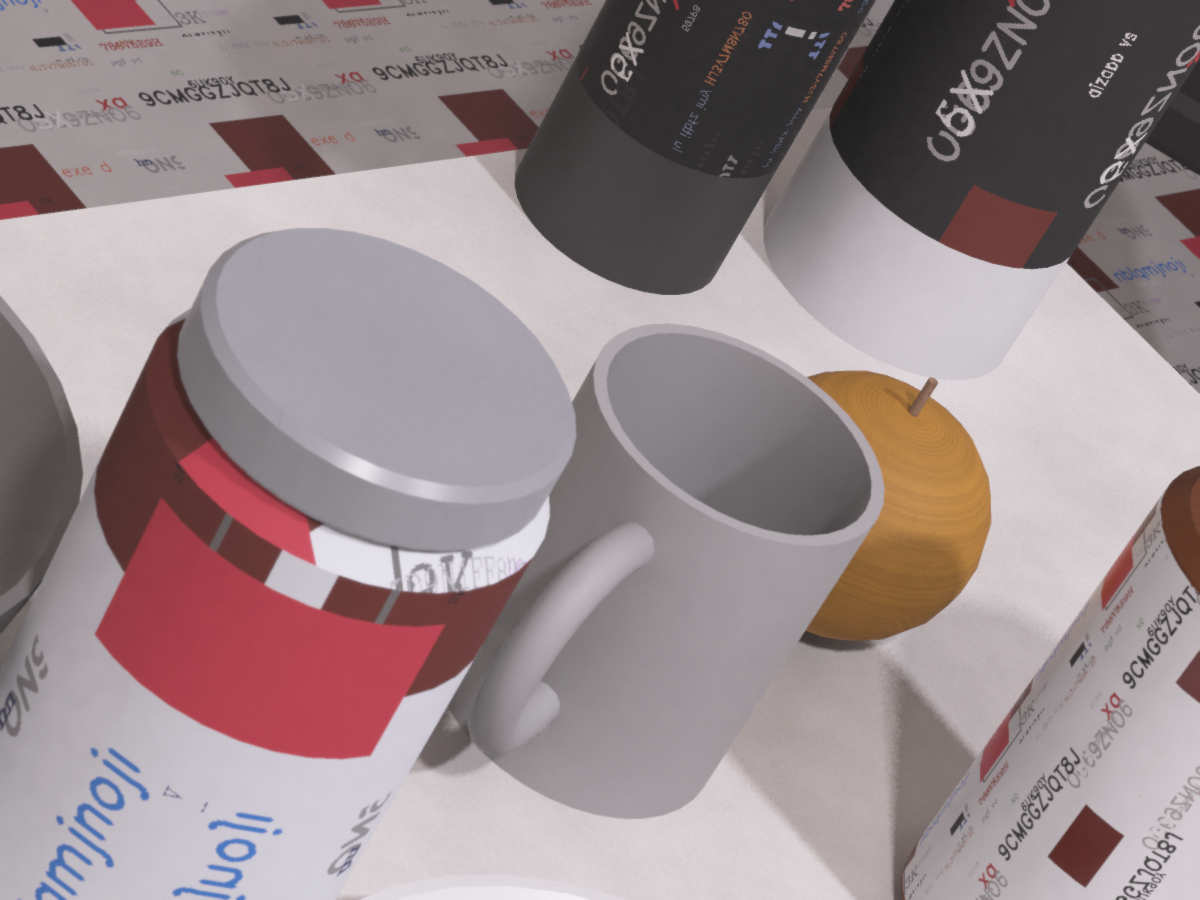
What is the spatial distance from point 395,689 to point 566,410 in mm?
57

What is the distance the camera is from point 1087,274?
8.013 feet

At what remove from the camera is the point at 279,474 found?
591mm

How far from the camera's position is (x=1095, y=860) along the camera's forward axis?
0.741m

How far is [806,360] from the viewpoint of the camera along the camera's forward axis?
3.097 ft

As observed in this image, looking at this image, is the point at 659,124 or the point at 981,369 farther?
the point at 981,369

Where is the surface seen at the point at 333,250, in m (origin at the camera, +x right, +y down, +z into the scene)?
(-0.047, -0.035, 0.630)

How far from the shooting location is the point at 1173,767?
72.4 cm

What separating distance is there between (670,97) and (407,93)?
134.7cm

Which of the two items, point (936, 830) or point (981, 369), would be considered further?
point (981, 369)

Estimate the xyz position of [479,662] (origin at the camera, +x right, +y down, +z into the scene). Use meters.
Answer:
(-0.026, 0.045, 0.764)

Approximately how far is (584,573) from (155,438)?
0.422ft

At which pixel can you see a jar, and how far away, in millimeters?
(275, 576), 597 millimeters

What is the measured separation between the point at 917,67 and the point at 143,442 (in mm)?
367

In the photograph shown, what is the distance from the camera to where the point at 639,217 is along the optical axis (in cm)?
91.9

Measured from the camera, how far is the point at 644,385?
77.4 centimetres

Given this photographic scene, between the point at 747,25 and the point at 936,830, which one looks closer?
the point at 936,830

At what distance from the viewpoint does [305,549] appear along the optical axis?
59.5 cm
